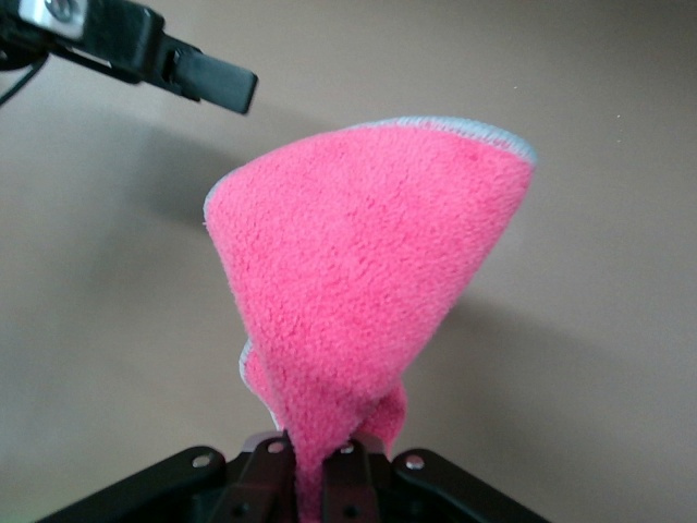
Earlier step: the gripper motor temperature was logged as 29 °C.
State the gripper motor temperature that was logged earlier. The gripper motor temperature was logged as 29 °C.
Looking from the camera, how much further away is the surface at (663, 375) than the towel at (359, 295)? 22.2 cm
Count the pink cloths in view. One
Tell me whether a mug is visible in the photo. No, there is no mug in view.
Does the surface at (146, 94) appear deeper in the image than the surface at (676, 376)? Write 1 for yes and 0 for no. 1
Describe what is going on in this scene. A black gripper at the bottom of the view is holding a fuzzy pink cloth with light blue edging. Another black mechanical part reaches in from the upper left. The background is a plain, greyish-beige surface with soft shadows on it.
